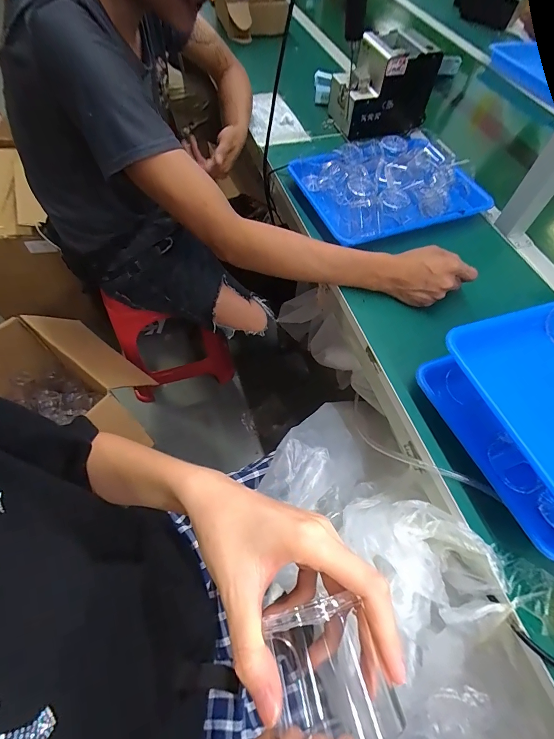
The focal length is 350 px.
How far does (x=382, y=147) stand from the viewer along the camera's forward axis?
690mm

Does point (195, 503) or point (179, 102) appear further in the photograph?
point (179, 102)

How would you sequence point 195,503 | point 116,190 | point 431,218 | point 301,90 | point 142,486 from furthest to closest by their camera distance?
point 301,90 → point 431,218 → point 116,190 → point 142,486 → point 195,503

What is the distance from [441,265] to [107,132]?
525 mm

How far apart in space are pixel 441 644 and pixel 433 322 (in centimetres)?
43.5

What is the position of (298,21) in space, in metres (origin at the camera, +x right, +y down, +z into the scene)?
(0.063, -1.029, 1.040)

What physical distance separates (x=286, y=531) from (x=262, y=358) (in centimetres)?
108.6

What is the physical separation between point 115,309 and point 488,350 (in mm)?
823

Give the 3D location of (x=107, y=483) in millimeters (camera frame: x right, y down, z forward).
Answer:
(-151, 102, 313)

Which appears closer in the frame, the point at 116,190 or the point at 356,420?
the point at 116,190

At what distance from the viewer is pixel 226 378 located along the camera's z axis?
1275mm

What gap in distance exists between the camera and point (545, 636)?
1.134 ft

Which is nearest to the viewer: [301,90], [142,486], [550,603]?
[142,486]

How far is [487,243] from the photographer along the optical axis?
0.634m

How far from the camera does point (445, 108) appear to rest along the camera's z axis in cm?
145.8

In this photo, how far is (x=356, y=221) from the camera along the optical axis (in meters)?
0.626

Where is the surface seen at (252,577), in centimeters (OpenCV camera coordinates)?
(-1.3, 11.2, 18.9)

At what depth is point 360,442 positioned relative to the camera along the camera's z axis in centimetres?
61.7

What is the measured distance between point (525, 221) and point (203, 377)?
97.5 centimetres

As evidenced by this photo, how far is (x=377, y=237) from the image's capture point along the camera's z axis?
60.6 centimetres

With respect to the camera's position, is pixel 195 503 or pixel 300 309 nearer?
pixel 195 503

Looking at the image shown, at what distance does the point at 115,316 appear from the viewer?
0.920m

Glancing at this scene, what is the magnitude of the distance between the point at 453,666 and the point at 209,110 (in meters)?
1.629
